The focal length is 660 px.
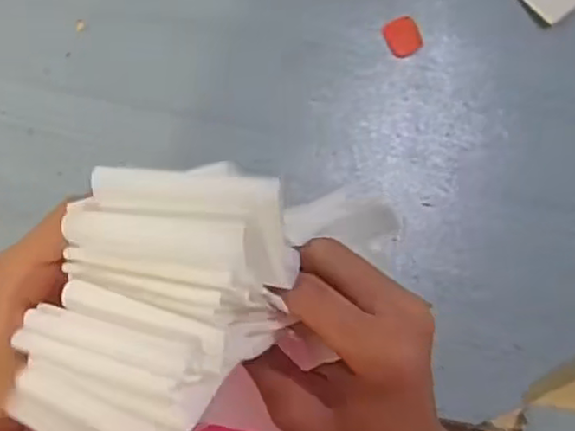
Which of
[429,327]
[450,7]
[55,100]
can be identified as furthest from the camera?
[450,7]

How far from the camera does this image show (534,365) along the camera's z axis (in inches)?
29.75

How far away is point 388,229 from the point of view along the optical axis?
0.749 meters

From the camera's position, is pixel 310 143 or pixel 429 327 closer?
pixel 429 327

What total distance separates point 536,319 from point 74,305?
25.26 inches

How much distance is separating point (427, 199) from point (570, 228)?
0.517 ft

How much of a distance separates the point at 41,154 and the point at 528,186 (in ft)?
1.791

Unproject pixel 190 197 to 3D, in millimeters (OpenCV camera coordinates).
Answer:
(-34, -6, 221)

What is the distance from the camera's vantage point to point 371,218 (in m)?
0.749

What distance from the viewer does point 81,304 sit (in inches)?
9.06

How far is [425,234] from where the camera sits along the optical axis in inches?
29.94

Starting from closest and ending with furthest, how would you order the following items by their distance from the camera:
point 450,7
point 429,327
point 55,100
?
point 429,327 → point 55,100 → point 450,7

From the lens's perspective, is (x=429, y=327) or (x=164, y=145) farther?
(x=164, y=145)

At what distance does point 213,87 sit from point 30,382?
59.1 cm

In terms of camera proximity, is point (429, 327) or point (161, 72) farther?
point (161, 72)

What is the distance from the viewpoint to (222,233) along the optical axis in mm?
220

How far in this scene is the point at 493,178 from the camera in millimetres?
783

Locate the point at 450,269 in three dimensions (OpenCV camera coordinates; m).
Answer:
(0.176, 0.061, 0.761)

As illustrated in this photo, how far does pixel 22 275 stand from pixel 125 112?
51.8 cm

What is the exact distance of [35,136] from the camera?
28.01 inches

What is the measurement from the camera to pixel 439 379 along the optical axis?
0.748 m

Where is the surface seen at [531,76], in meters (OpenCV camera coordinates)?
(0.273, -0.157, 0.810)
